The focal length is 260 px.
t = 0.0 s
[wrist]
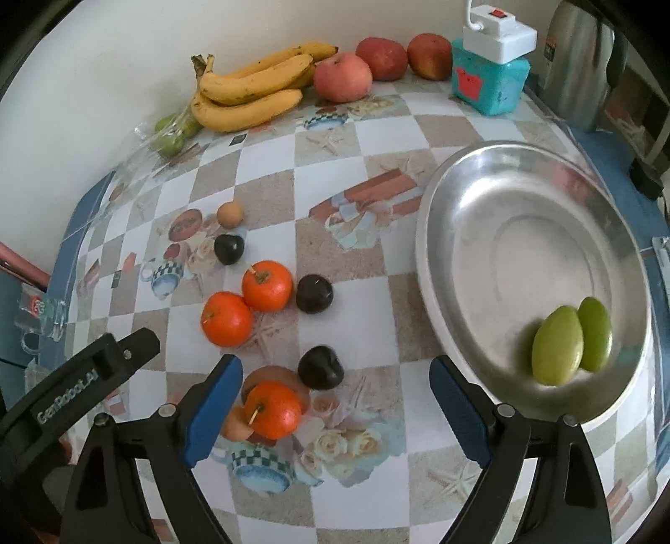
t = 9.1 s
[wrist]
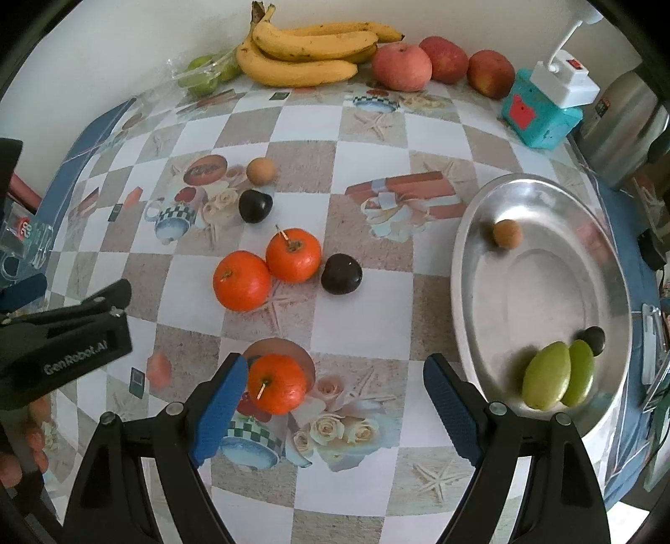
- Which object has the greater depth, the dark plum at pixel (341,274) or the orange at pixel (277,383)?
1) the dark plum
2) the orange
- 1
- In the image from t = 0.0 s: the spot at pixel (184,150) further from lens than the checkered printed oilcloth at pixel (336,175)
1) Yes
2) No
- 1
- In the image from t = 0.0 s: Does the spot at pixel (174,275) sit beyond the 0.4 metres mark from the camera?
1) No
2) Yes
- 1
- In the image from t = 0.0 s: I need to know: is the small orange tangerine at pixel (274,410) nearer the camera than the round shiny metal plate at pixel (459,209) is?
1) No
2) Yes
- 2
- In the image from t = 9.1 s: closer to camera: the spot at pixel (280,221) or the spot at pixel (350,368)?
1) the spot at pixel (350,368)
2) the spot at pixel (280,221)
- 1
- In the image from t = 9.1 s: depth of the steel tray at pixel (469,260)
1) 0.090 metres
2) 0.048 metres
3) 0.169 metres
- 3
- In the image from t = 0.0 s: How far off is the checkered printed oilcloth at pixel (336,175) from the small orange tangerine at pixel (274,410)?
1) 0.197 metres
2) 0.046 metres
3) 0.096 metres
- 1
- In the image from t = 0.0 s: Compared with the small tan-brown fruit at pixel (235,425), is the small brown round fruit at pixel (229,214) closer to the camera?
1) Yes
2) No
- 2
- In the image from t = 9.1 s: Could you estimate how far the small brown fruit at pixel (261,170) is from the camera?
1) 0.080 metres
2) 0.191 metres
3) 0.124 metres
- 2
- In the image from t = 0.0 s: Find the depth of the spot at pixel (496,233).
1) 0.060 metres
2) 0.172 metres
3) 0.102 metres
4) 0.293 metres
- 2
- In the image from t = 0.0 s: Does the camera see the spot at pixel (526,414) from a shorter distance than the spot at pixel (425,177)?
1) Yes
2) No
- 1
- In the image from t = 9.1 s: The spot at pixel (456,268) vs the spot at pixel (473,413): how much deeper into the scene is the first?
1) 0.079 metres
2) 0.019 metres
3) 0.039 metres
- 1
